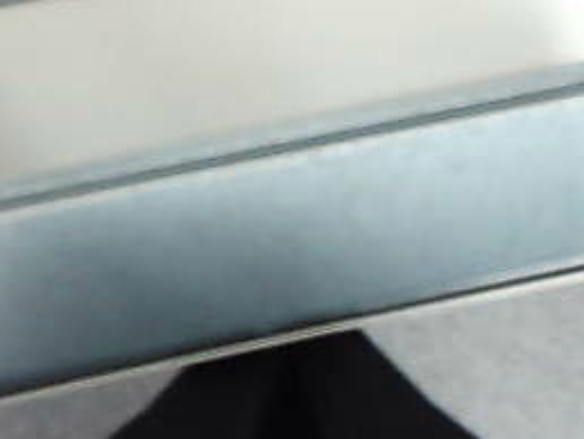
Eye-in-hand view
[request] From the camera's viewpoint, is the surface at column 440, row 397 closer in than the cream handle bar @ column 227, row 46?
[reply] no
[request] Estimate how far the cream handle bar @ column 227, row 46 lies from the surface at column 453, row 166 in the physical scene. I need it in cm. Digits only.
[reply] 3.5
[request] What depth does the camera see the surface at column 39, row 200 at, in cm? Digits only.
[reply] 11.4
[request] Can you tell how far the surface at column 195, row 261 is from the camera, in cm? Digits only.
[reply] 11.1
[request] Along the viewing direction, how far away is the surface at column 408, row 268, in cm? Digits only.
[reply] 11.3
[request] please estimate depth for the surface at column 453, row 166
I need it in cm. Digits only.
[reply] 11.5
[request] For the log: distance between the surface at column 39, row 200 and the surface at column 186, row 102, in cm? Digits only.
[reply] 2.4
